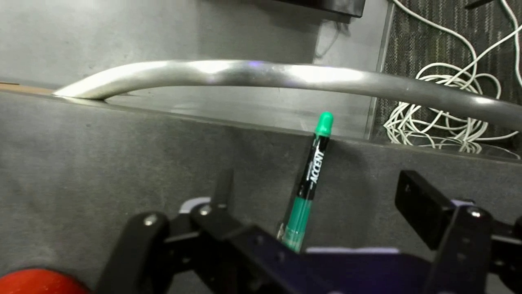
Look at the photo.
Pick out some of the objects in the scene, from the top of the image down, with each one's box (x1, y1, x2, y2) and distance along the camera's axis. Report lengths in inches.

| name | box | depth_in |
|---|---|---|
| white cable | [383, 0, 522, 153] | 41.4 |
| curved metal handle | [53, 60, 522, 131] | 10.6 |
| green highlighter | [278, 112, 334, 252] | 7.7 |

